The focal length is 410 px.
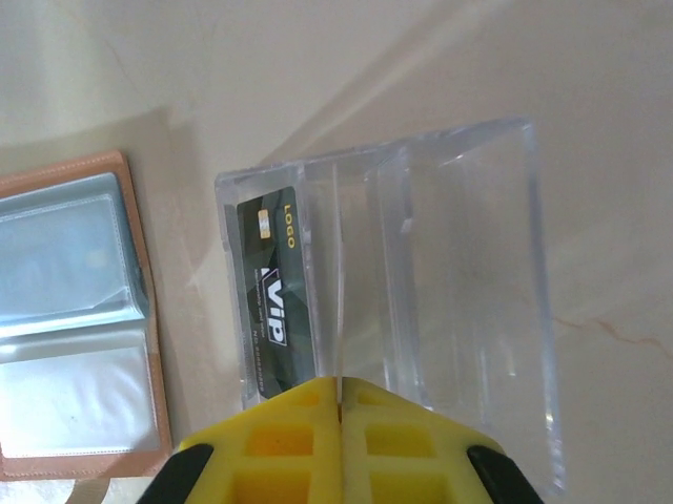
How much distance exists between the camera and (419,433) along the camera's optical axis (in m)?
0.070

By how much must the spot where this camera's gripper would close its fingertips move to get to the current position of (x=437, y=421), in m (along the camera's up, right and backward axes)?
(0.005, 0.016, 0.023)

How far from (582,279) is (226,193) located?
0.509ft

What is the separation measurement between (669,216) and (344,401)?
0.501ft

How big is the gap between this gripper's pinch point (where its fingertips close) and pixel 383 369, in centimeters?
8.9

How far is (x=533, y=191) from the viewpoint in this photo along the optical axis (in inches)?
6.44

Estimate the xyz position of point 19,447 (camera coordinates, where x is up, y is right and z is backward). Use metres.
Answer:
(-0.102, -0.164, -0.214)

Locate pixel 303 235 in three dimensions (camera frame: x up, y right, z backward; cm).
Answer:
(0.5, -1.0, -13.8)

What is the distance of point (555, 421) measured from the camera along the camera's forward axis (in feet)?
0.549

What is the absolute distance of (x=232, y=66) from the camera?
0.615 ft

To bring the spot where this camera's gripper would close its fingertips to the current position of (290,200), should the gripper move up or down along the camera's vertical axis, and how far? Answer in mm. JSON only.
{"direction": "up", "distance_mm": 51}

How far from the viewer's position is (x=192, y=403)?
202 millimetres

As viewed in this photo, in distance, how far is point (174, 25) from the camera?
192mm

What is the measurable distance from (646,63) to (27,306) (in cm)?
28.9

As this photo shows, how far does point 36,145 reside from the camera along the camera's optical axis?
0.213m

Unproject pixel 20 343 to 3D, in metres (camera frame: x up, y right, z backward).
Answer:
(-0.047, -0.162, -0.210)

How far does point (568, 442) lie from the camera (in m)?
0.167

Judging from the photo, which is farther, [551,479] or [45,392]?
[45,392]

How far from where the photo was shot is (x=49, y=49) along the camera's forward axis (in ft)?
0.680

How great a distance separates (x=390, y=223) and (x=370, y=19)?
0.284ft

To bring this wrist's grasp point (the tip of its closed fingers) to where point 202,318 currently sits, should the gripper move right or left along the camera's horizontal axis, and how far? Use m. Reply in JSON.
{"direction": "left", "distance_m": 0.065}

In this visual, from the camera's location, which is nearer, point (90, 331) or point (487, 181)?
point (487, 181)

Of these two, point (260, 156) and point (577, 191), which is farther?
point (260, 156)

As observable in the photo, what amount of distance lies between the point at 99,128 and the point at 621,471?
0.279m

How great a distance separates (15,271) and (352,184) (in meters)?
0.172
